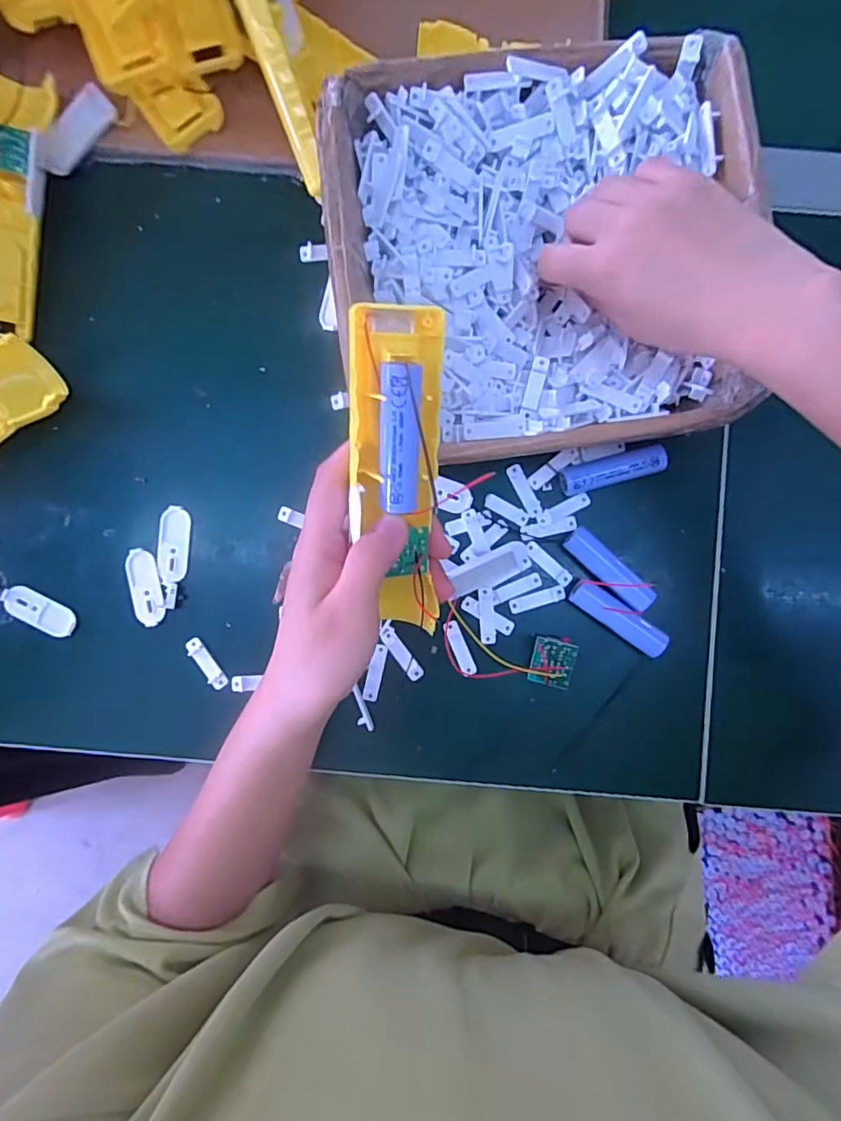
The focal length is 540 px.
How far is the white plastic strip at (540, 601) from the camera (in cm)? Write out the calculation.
Endpoints: (509, 608), (565, 591)
Actual size ≈ 3.8 cm
Size in pixels = √((565 − 509)² + (608 − 591)²) = 59 px
Distance = focal length × actual size / size in pixels = 540 × 3.8 / 59 = 34.8 cm
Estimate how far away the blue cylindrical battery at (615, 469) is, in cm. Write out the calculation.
Endpoints: (562, 483), (668, 455)
Actual size ≈ 7.1 cm
Size in pixels = √((668 − 562)² + (483 − 455)²) = 110 px
Distance = focal length × actual size / size in pixels = 540 × 7.1 / 110 = 34.9 cm
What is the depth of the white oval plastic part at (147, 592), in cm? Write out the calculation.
Endpoints: (136, 548), (153, 627)
Actual size ≈ 5.3 cm
Size in pixels = √((153 − 136)² + (627 − 548)²) = 81 px
Distance = focal length × actual size / size in pixels = 540 × 5.3 / 81 = 35.3 cm
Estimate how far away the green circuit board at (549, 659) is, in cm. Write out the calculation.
Endpoints: (558, 637), (545, 686)
Actual size ≈ 3.2 cm
Size in pixels = √((558 − 545)² + (686 − 637)²) = 51 px
Distance = focal length × actual size / size in pixels = 540 × 3.2 / 51 = 33.9 cm
